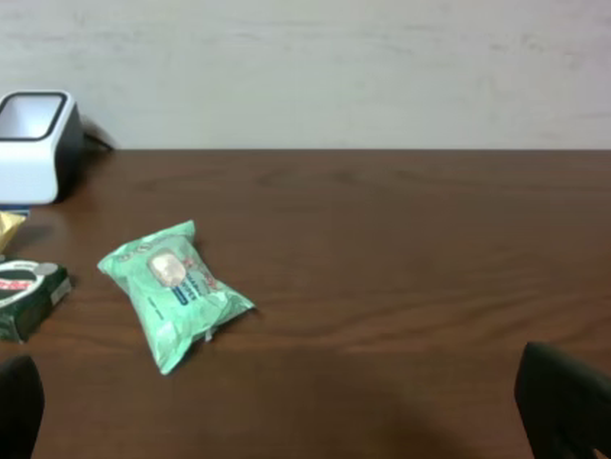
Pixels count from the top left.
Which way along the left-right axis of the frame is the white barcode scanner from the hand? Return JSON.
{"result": "left"}
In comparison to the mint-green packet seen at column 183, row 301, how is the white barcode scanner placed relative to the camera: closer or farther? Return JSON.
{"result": "farther"}
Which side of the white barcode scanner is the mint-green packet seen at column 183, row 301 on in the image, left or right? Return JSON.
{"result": "right"}
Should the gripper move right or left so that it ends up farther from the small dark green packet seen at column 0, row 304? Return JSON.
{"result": "right"}
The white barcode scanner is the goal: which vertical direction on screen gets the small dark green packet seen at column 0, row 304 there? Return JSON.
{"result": "up"}
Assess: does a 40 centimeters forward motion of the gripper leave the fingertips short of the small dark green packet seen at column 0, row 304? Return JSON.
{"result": false}
